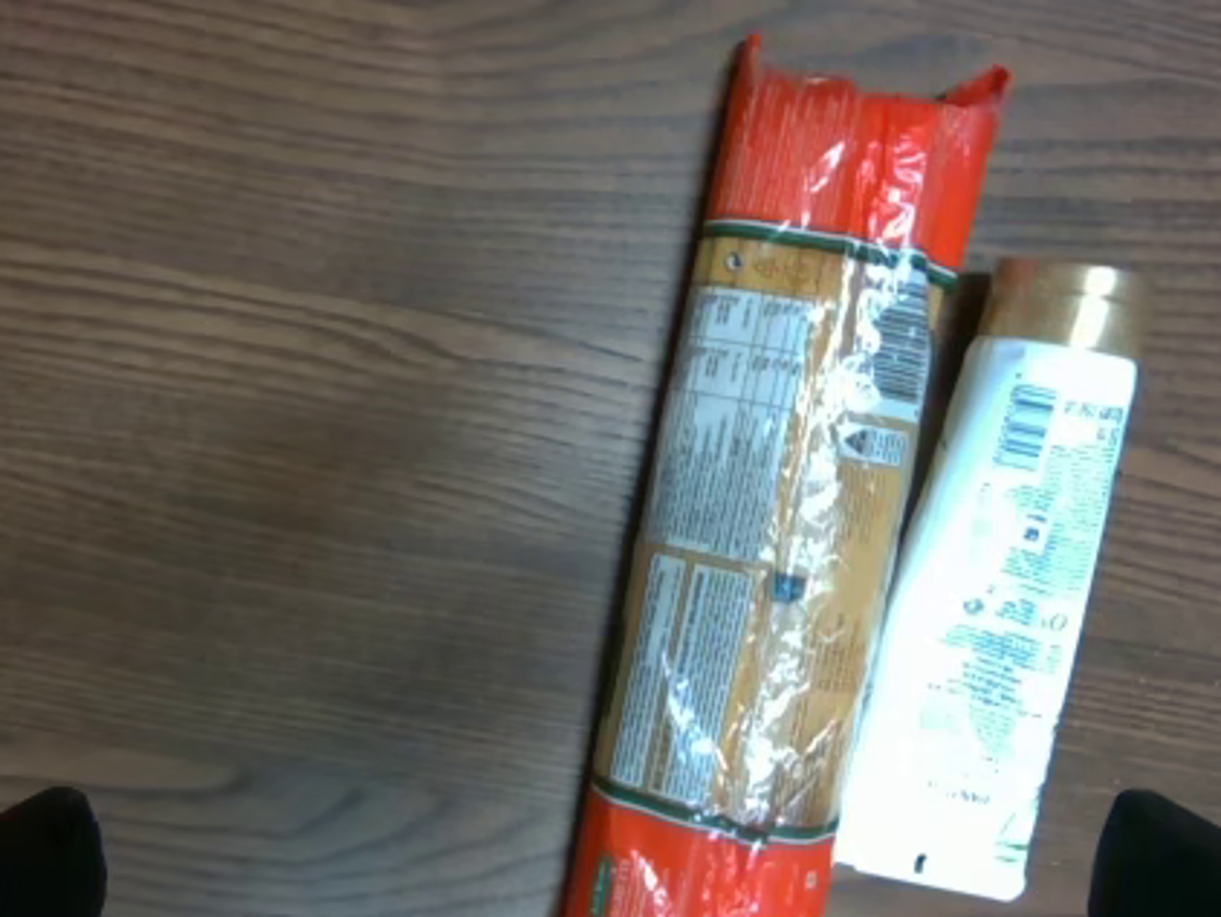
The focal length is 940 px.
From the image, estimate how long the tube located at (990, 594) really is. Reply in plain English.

Taking its longest dimension, the tube located at (990, 594) measures about 210 mm.

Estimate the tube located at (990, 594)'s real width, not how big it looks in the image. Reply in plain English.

In reality, the tube located at (990, 594) is 57 mm wide.

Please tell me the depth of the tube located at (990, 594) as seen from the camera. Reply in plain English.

The tube located at (990, 594) has a depth from the camera of 299 mm.

